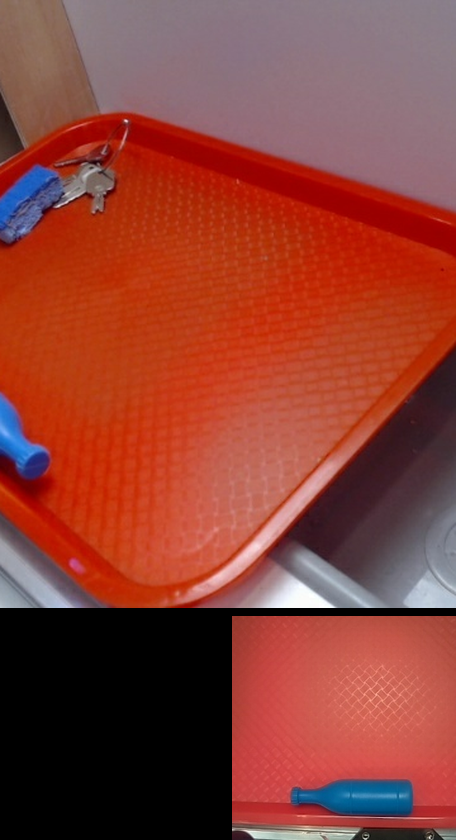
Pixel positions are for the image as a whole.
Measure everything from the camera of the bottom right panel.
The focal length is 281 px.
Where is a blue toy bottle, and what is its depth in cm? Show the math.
Location: (353, 796)
Edge pixels: (290, 797), (412, 797)
Size in pixels = 412 - 290 = 122 px
Actual size ≈ 11.7 cm
Depth = focal length × actual size / size in pixels = 281 × 11.7 / 122 = 26.9 cm
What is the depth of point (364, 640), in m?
0.292
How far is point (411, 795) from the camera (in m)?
0.259
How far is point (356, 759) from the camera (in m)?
0.286
